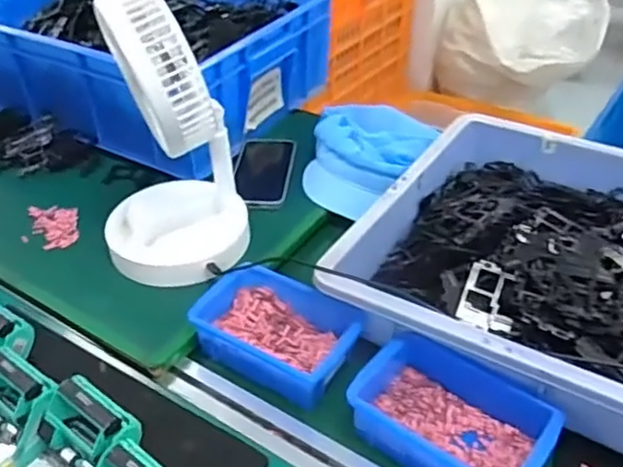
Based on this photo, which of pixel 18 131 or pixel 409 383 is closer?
pixel 409 383

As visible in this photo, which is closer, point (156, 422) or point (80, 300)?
point (156, 422)

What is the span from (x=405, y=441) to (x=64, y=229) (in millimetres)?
465

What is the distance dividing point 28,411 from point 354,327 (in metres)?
0.285

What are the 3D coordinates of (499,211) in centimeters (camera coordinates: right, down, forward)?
(19.2, -2.2, 66.6)

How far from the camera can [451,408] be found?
0.556m

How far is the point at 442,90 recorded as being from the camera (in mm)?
1694

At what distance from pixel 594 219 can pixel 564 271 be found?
0.479 ft

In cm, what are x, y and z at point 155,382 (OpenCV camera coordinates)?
(-14.6, 14.0, 57.9)

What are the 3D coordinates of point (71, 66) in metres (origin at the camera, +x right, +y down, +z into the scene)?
(-0.300, -0.208, 0.771)

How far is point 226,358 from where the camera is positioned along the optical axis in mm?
585

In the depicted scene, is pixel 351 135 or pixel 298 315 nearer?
pixel 298 315

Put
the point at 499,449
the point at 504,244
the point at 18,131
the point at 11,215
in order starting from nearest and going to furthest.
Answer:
the point at 499,449, the point at 504,244, the point at 11,215, the point at 18,131

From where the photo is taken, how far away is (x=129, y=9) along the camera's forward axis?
0.512 m

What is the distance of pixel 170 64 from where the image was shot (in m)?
0.527

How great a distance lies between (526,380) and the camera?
525 millimetres

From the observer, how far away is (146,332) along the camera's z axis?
0.610 meters

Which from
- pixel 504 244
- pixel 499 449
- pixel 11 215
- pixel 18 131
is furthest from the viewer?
pixel 18 131

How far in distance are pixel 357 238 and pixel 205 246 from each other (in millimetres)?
175

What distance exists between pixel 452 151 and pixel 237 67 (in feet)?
0.919

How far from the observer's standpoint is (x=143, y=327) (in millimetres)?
615

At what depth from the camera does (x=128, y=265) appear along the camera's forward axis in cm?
68.3

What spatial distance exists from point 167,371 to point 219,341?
61 mm
